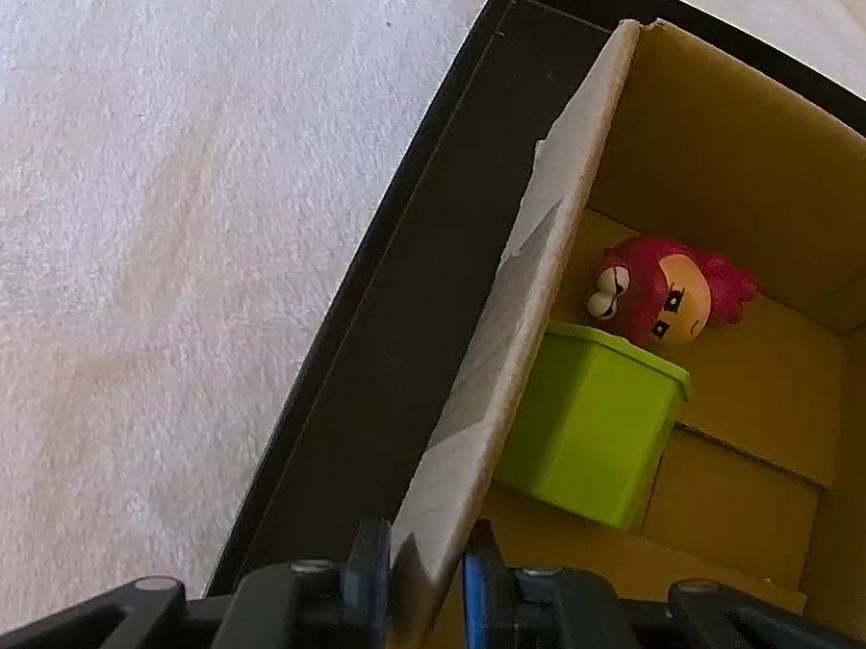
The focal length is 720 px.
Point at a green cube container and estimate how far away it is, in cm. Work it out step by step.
Position in the image: (595, 413)
Edge pixels: (560, 507), (624, 340)
Apparent size = √((624 − 560)² + (507 − 340)²) = 179 px
True size ≈ 4.6 cm
Distance from the camera = focal length × true size / apparent size = 720 × 4.6 / 179 = 18.5 cm
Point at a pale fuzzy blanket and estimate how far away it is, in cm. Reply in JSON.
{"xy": [55, 71], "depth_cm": 24.9}
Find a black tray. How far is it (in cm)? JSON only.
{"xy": [366, 401], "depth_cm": 22.4}
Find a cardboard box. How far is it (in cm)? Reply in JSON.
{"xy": [830, 470], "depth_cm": 23.0}
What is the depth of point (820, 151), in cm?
18.5
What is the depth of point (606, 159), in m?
0.225
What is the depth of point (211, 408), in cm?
21.6
